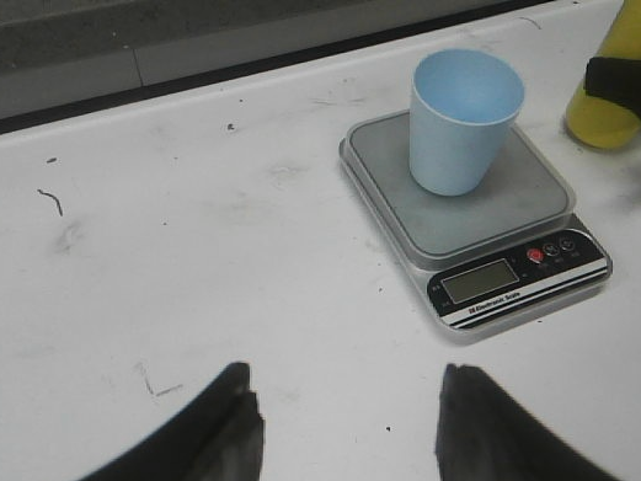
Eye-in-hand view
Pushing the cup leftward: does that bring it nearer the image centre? yes
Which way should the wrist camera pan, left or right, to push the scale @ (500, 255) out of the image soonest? left
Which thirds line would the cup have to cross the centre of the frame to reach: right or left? left
